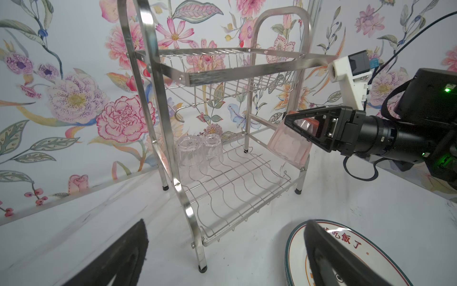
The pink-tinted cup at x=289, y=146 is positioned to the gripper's right.
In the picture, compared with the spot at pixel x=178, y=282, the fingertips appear higher.
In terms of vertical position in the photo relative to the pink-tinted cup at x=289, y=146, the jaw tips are further down.
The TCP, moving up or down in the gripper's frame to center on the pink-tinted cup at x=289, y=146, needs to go 5.4 cm down.
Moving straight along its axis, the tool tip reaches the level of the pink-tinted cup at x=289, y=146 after 19.3 cm.
